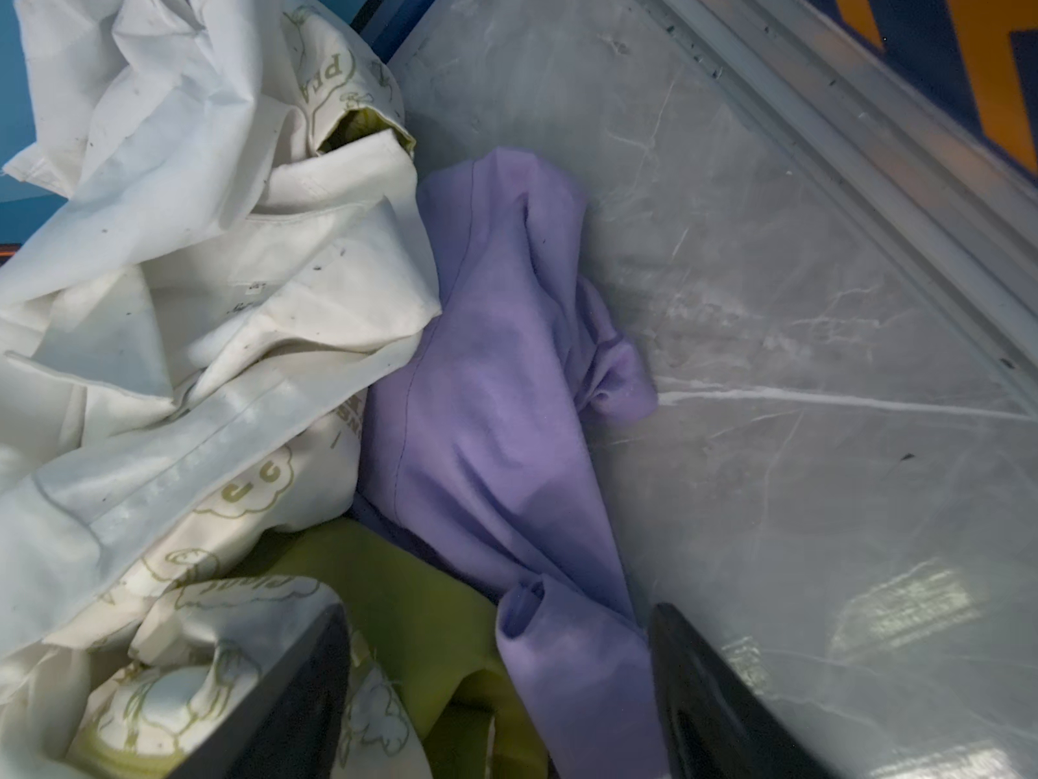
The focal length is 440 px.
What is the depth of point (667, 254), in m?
0.204
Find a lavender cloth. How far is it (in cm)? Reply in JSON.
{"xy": [476, 472], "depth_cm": 18.1}
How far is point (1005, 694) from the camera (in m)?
0.144
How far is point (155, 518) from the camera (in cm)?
14.5
